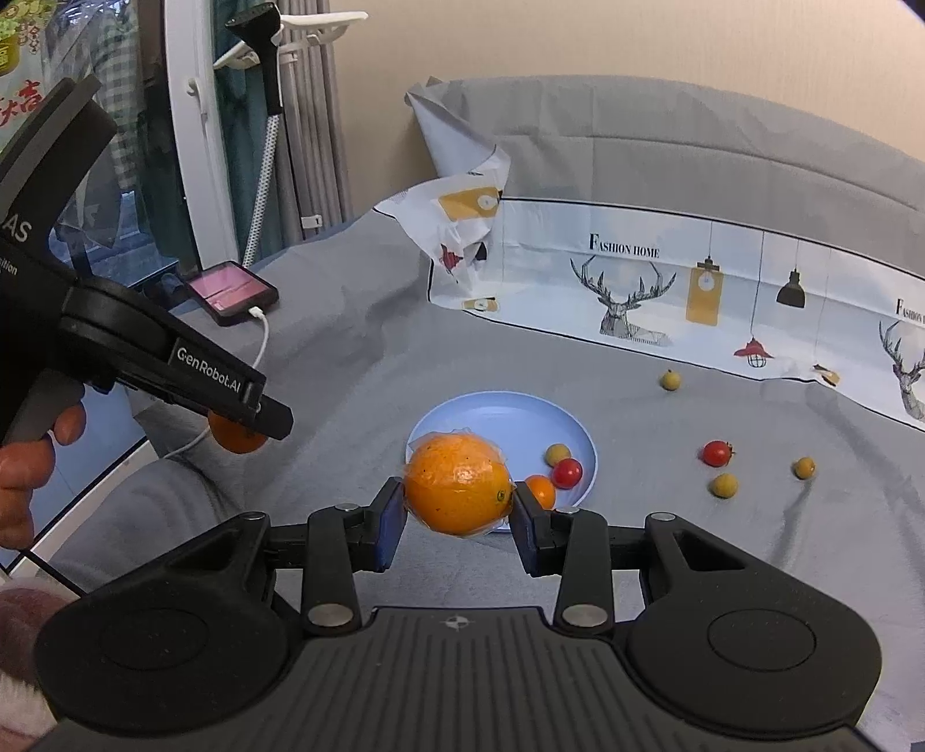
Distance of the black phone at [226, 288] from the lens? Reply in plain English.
Along the camera's viewing axis, the black phone at [226, 288] is 44.5 centimetres out.
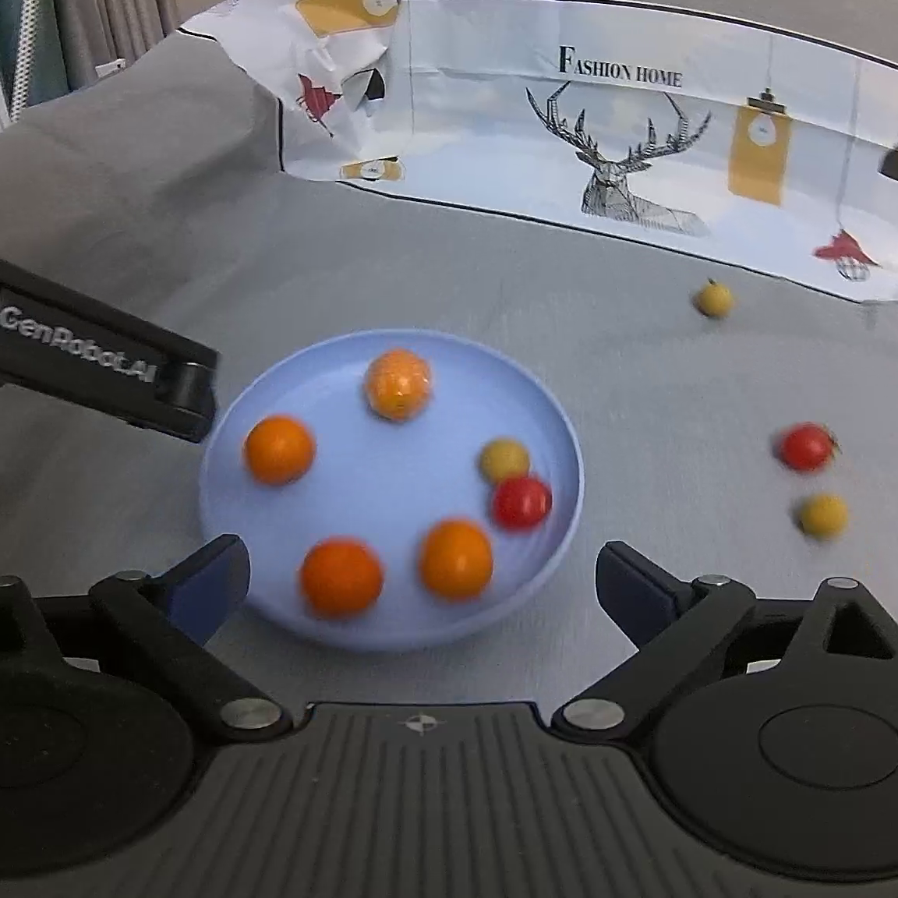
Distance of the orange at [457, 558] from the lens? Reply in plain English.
Along the camera's viewing axis, the orange at [457, 558] is 25.1 centimetres out.
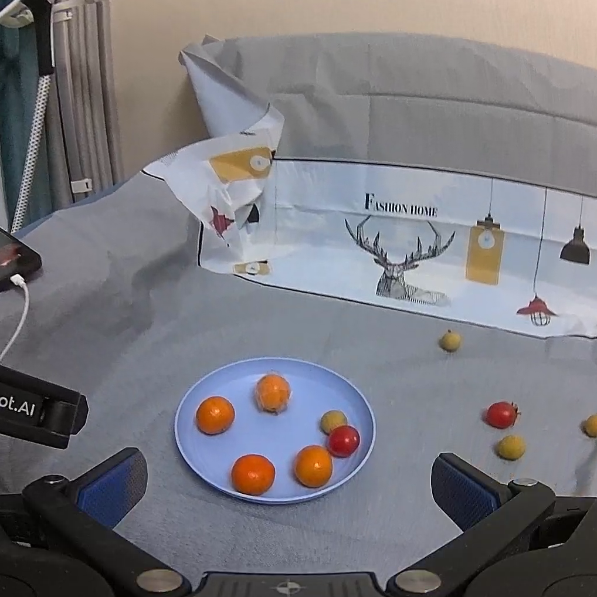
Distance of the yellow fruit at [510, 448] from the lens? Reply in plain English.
Along the camera's viewing axis, the yellow fruit at [510, 448] is 39.9 centimetres out.
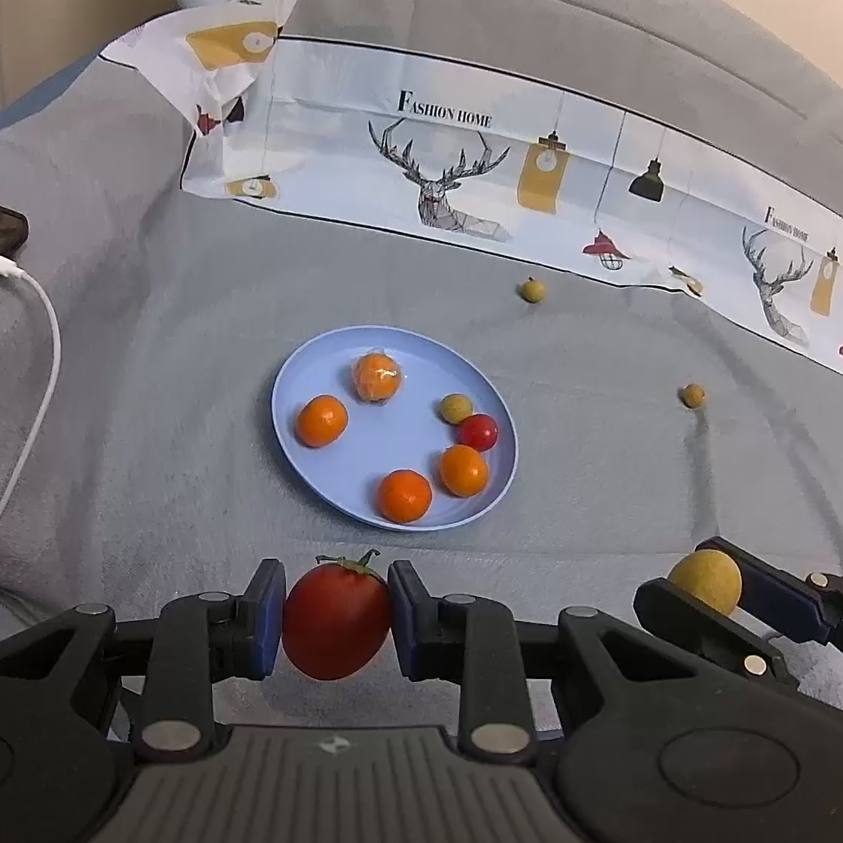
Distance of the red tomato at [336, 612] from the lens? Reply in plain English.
Along the camera's viewing axis, the red tomato at [336, 612] is 13.0 centimetres out.
